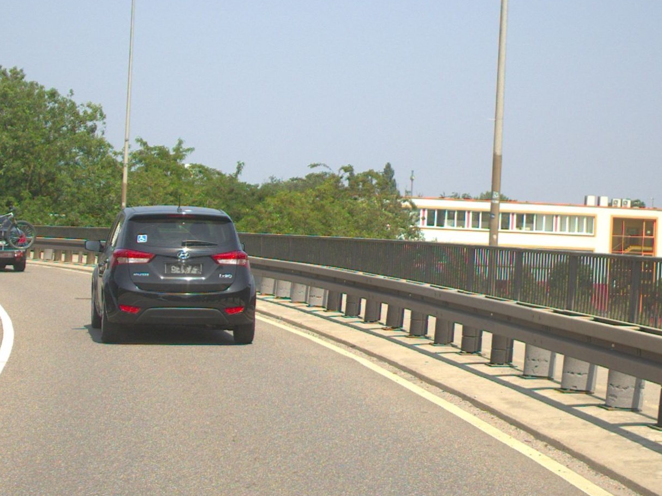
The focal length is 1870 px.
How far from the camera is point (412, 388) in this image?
16496 millimetres

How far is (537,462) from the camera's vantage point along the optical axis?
11.7 meters

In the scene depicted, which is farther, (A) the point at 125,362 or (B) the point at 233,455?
(A) the point at 125,362

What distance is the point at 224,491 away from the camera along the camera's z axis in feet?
33.8

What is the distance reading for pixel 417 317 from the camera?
22.9 m

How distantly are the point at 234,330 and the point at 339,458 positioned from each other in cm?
918

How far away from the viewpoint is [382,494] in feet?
33.3

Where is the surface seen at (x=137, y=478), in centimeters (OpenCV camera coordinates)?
(-111, 131, 1068)

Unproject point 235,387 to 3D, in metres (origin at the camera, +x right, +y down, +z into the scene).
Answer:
(-0.84, 1.22, 16.40)

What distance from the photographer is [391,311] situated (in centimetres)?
2422

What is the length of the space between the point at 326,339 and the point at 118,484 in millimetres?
11991

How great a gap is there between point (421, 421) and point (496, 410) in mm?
975

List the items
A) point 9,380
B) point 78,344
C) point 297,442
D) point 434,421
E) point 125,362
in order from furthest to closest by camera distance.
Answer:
point 78,344, point 125,362, point 9,380, point 434,421, point 297,442

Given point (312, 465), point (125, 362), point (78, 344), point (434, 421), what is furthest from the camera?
point (78, 344)

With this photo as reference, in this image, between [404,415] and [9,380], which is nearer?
[404,415]

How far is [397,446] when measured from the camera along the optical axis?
12355 mm

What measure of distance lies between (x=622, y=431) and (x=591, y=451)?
3.26 ft

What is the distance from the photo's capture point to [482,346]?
1894 centimetres

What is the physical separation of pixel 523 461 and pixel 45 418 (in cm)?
403

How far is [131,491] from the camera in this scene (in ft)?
33.7

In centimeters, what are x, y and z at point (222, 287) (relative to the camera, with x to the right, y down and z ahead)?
(-120, 43, 2065)

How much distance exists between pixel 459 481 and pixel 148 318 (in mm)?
9920

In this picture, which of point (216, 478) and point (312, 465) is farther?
point (312, 465)
